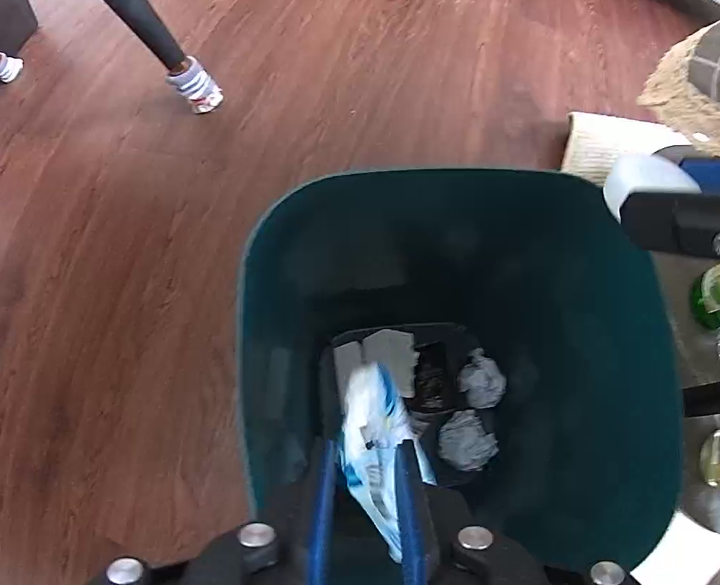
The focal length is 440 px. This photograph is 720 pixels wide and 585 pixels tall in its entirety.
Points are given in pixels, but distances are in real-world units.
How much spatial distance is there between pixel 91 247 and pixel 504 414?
0.549 metres

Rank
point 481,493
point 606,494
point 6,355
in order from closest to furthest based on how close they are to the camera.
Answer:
1. point 606,494
2. point 481,493
3. point 6,355

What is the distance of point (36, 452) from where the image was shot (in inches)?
16.77

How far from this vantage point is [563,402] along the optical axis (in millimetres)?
318

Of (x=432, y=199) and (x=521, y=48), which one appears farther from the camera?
(x=521, y=48)

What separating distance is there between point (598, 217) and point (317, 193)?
0.533ft

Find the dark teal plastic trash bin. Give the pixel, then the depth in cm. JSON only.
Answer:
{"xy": [288, 267], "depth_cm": 25.7}

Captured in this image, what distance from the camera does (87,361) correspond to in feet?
1.521

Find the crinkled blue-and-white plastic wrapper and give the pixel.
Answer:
(373, 439)

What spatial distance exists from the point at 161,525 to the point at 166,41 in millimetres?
570

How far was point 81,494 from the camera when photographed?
16.38 inches

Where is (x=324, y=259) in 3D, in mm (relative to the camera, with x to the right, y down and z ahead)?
(-23, -22, 289)

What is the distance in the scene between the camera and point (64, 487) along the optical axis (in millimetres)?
416

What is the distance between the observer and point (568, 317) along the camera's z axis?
0.991 ft

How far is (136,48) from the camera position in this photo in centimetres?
61.8

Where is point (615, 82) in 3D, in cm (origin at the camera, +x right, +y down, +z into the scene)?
(45.5, -39.3, 63.1)

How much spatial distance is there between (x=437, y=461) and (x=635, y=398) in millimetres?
248

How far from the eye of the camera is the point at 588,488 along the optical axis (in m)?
0.255

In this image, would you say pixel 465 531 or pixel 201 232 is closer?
pixel 465 531
